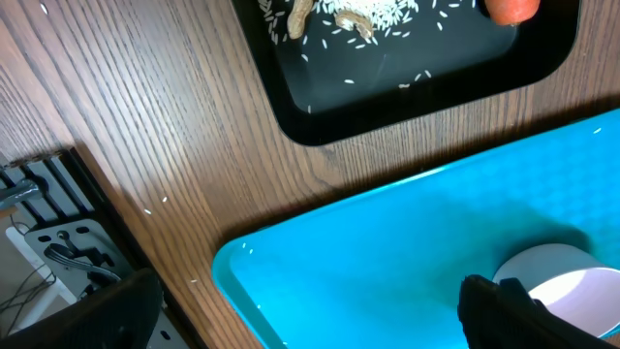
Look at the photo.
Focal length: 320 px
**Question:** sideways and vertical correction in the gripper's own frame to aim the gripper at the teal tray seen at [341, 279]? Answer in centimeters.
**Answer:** 3.2 centimeters right, then 17.2 centimeters down

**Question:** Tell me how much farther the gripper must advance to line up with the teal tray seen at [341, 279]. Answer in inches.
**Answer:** about 7.0 inches

